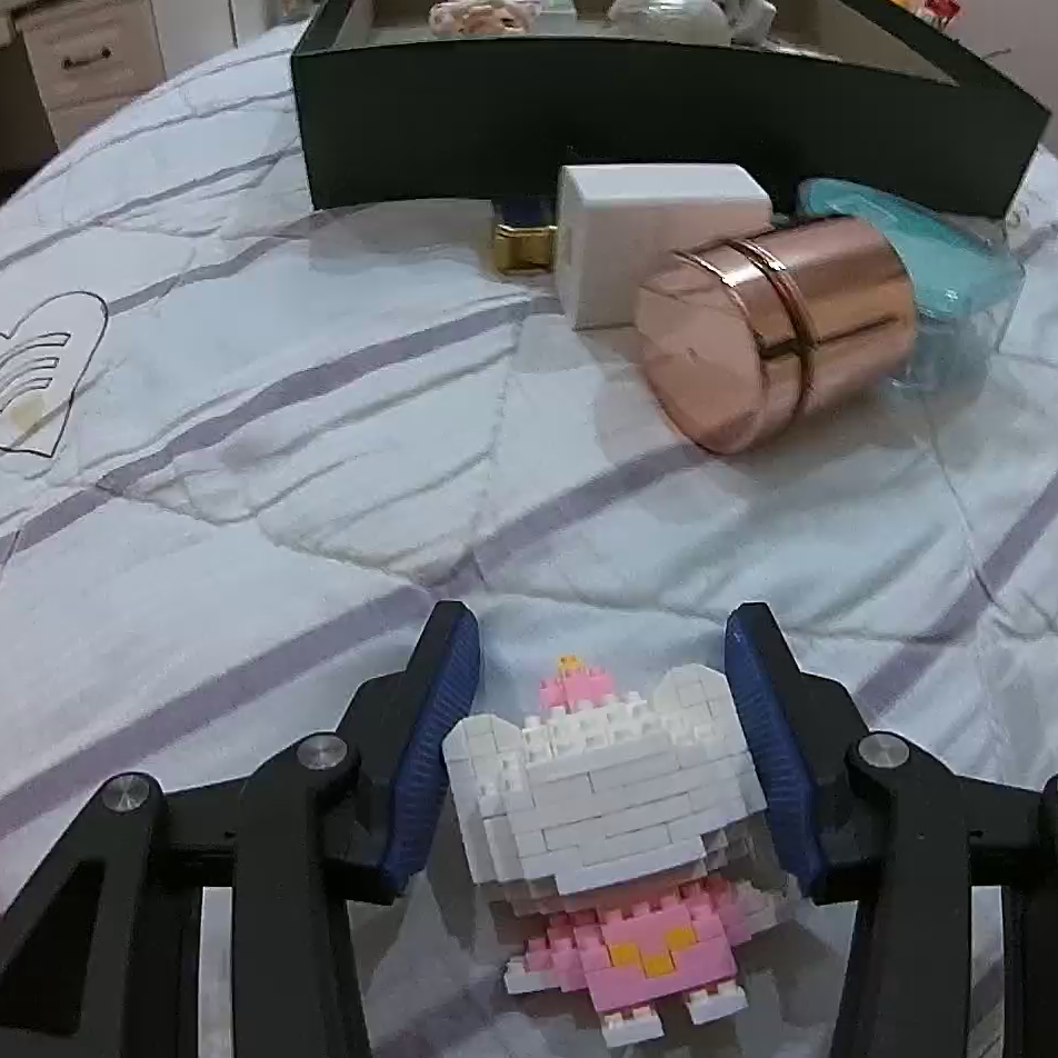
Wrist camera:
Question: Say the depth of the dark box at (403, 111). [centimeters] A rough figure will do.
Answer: 18 cm

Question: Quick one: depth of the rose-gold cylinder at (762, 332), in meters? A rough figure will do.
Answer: 0.13 m

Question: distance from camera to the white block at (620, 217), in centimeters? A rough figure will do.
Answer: 15 cm

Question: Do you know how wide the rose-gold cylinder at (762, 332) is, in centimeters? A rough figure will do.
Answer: 4 cm

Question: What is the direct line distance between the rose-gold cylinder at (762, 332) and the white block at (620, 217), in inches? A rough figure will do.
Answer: 2 in

